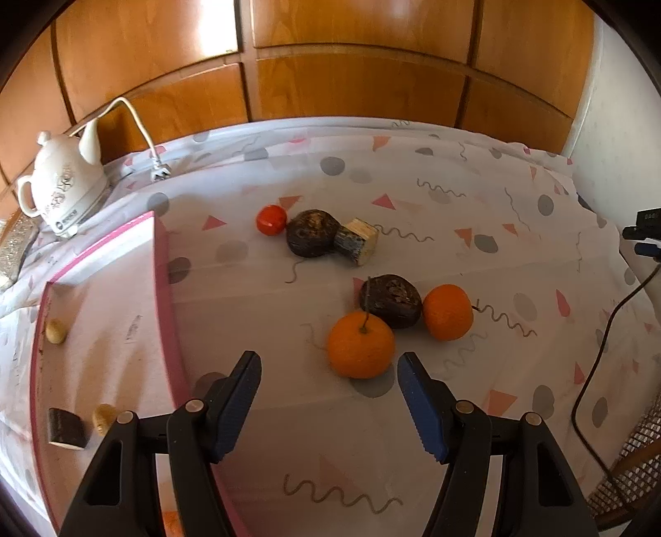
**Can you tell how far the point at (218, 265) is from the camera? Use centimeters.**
Around 20.4 centimeters.

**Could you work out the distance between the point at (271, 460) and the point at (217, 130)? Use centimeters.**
Around 44.1 centimeters.

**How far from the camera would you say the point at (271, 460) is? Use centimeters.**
Around 12.0 centimeters.

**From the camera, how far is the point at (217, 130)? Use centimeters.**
Around 33.1 centimeters.

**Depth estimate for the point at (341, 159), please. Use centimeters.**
Around 29.2 centimeters.

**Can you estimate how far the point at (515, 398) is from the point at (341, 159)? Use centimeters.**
Around 31.4 centimeters.

